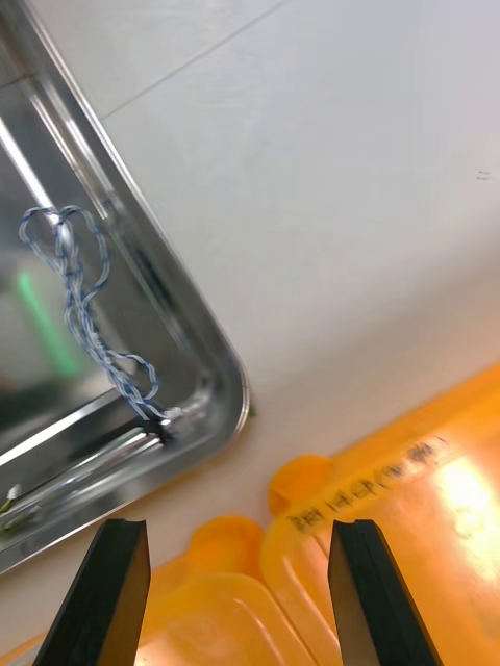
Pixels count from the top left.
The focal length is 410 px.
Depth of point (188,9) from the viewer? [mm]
It's roughly 230 mm from the lens.
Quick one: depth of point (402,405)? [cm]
Close to 25.0 cm.
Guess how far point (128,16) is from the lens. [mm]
Roughly 231 mm from the viewpoint.
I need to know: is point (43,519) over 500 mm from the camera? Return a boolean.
False
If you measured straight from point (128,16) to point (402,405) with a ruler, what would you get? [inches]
10.9 in or so.
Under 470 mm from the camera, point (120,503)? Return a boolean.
True
